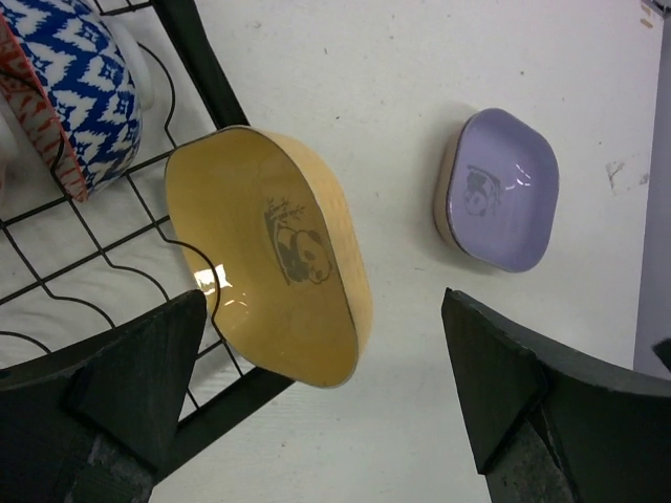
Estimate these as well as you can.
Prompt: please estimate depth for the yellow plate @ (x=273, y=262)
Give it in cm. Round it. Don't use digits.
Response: Twenty-six centimetres.

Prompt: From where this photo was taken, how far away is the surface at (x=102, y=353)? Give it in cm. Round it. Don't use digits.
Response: Nine centimetres.

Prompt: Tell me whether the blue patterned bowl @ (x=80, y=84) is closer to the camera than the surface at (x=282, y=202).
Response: Yes.

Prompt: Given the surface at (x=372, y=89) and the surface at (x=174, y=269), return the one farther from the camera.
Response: The surface at (x=372, y=89).

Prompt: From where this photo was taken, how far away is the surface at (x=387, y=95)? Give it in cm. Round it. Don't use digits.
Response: Thirty-eight centimetres.

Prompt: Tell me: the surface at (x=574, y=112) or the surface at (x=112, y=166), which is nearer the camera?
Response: The surface at (x=112, y=166).

